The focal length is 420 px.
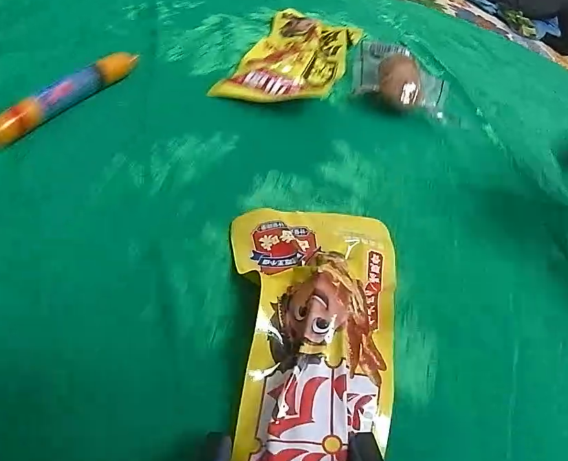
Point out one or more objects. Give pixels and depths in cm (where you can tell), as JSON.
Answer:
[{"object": "green cloth", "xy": [7, 345], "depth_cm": 11.7}, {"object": "smaller yellow packet", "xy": [286, 64], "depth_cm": 24.3}, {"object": "long yellow snack packet", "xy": [318, 345], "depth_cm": 11.8}, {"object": "orange-and-blue sausage stick", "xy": [59, 97], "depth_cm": 18.7}, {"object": "clear-wrapped brown snack", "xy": [399, 77]}]

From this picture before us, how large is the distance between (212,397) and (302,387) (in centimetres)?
3.3

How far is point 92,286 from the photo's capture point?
139mm

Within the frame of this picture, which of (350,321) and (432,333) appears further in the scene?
(432,333)

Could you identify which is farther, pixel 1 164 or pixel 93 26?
pixel 93 26

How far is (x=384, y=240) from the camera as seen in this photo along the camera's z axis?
161mm

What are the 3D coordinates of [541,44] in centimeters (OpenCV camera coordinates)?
(72.1, -59.5, 98.4)

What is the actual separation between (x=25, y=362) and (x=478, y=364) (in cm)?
17.3

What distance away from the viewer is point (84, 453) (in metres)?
0.103

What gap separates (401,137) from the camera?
24.5cm

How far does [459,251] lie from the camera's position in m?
0.195

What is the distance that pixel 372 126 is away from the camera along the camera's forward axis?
0.798ft

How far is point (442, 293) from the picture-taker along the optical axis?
0.175m

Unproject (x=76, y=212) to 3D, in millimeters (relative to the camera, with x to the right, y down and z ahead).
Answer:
(-83, -11, 158)

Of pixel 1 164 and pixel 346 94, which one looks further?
pixel 346 94

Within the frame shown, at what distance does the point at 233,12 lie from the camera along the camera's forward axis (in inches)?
12.26

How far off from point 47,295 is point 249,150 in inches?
4.44

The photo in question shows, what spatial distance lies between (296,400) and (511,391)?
0.106 m
